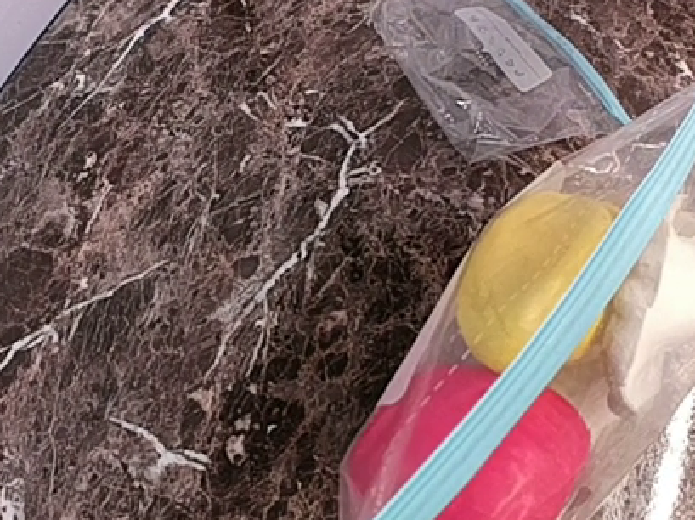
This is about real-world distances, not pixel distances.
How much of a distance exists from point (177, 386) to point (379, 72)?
261mm

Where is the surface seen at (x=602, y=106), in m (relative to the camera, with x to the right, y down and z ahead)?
(0.177, -0.108, 0.371)

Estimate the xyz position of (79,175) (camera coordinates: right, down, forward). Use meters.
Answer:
(-0.205, -0.068, 0.413)

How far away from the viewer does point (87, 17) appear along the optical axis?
0.518m

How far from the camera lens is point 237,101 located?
0.421 meters

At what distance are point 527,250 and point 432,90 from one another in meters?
0.250

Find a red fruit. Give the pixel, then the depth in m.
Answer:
[493, 485], 0.147 m

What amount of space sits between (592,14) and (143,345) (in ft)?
1.377

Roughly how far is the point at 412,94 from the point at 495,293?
0.269 metres

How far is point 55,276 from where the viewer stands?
14.66 inches

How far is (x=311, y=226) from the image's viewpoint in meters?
0.359

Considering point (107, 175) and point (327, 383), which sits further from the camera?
point (107, 175)

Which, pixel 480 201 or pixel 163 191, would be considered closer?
pixel 480 201

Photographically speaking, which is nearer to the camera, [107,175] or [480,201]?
[480,201]

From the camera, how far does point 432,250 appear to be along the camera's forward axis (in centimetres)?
34.1

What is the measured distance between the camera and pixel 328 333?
12.81 inches

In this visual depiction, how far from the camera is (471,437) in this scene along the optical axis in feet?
0.307

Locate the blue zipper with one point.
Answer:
(546, 330)

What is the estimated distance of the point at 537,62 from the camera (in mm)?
384
